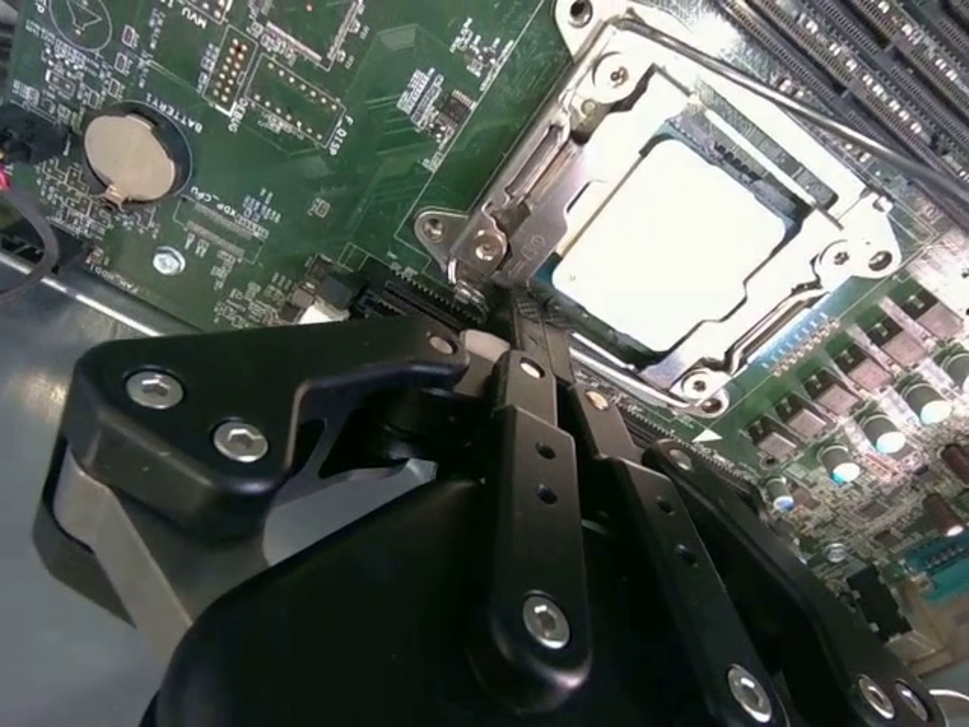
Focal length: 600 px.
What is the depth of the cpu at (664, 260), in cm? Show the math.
Actual size ≈ 4.4 cm
Endpoints: (614, 329), (727, 175)
Size in the image = sqrt((727 - 614)^2 + (329 - 175)^2) = 191 px
Distance from the camera = focal length * actual size / size in the image = 600 * 4.4 / 191 = 13.8 cm
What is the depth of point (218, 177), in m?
0.14
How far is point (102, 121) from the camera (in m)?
0.13
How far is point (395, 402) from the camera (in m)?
0.10
